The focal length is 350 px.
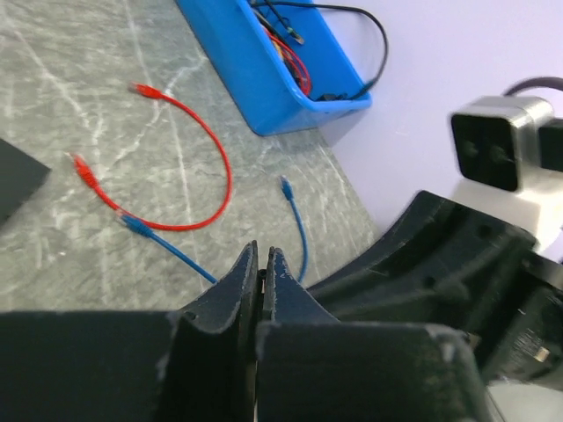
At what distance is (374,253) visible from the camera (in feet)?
0.589

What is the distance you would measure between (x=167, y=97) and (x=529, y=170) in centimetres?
44.9

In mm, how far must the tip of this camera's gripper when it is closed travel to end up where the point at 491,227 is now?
101

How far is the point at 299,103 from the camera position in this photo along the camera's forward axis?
506 mm

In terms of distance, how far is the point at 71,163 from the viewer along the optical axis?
0.354 meters

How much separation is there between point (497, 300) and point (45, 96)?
442mm

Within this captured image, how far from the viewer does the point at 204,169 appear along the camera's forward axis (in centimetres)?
48.1

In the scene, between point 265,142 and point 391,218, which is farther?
point 391,218

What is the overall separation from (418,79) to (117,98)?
1.813ft

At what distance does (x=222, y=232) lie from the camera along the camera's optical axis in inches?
17.85

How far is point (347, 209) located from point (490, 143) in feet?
1.782

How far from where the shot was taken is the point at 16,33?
374 millimetres

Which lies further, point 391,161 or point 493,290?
point 391,161

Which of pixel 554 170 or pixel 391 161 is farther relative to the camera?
pixel 391 161

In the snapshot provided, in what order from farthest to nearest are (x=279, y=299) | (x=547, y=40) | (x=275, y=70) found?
1. (x=547, y=40)
2. (x=275, y=70)
3. (x=279, y=299)

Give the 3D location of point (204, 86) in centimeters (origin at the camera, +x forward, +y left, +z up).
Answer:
(56.2, 12.4, 20.7)

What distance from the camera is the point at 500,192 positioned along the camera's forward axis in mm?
176

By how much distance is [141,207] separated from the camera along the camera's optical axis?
0.388 metres

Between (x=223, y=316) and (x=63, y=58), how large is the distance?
45.5 cm

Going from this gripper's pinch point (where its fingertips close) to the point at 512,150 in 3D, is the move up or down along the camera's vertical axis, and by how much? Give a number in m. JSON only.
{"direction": "up", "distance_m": 0.047}

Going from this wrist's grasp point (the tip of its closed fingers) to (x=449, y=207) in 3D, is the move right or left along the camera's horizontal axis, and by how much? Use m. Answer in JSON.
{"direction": "right", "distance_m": 0.094}

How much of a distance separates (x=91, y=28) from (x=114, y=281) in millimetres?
345

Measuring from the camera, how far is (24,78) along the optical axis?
14.11 inches

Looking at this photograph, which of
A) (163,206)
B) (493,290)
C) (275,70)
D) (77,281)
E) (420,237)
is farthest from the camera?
(275,70)

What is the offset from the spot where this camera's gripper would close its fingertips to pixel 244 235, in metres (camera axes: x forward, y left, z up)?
(0.328, 0.044, -0.013)

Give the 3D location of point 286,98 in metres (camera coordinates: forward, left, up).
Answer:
(0.522, -0.009, 0.175)

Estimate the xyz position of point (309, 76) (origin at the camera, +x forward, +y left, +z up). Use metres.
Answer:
(0.755, -0.064, 0.302)
